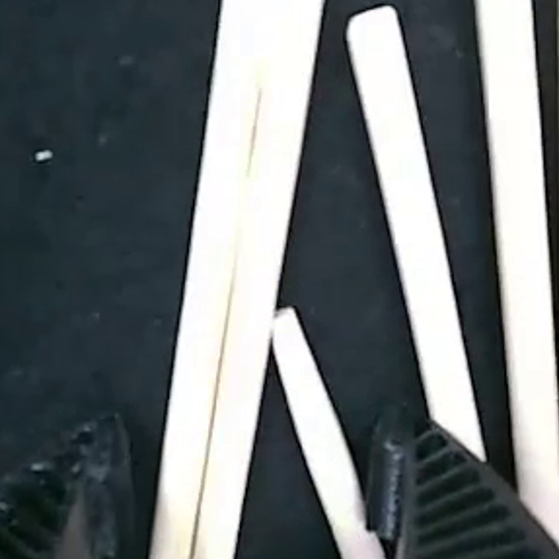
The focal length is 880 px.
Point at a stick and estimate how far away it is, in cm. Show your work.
Pixel: (374, 36)
Edges: (369, 12), (461, 442)
Size in the image = √((461 − 369)² + (442 − 12)²) = 440 px
Physical size ≈ 5.5 cm
Distance from the camera = focal length × physical size ÷ size in the image = 880 × 5.5 ÷ 440 = 11.0 cm
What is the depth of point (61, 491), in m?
0.108
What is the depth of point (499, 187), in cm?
10.7
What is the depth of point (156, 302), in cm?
11.1
